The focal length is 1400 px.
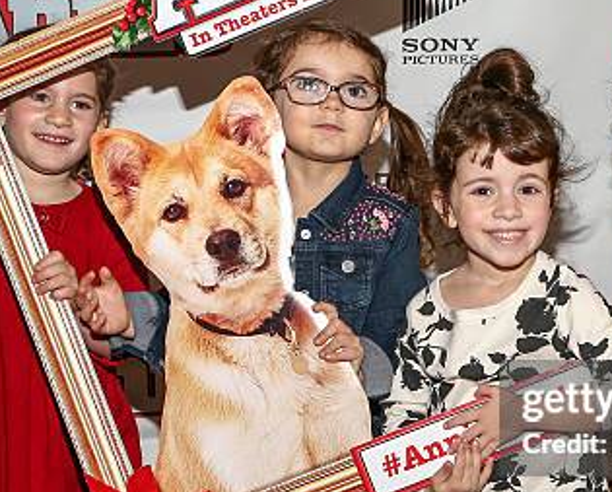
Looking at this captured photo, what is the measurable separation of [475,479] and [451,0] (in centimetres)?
118

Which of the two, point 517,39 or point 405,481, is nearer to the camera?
point 405,481

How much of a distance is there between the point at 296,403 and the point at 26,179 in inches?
22.5

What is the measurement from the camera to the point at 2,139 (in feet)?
6.74

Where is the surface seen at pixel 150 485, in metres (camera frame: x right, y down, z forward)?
(-0.22, 0.34, 1.99)

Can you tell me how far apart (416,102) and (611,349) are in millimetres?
994

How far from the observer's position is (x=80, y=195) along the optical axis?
2234 millimetres

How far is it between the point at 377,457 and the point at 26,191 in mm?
669

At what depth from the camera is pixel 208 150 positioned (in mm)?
1963

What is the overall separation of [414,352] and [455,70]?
0.94 metres

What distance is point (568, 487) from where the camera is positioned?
1945 millimetres

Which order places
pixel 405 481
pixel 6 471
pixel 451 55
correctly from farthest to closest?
pixel 451 55, pixel 6 471, pixel 405 481

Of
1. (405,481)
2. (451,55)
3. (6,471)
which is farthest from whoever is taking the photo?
(451,55)

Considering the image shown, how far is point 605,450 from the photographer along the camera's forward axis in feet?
6.52

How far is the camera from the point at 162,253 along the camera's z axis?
1975 millimetres

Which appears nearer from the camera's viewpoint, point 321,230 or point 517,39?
point 321,230

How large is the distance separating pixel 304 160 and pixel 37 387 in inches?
25.0

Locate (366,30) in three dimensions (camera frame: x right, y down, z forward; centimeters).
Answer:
(12, -42, 272)

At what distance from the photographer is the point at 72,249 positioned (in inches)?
86.2

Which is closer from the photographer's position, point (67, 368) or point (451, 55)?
point (67, 368)

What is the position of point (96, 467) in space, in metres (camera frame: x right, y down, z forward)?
(-0.30, 0.32, 2.01)

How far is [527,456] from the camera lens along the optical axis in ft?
6.36

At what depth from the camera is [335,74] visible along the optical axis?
2004mm
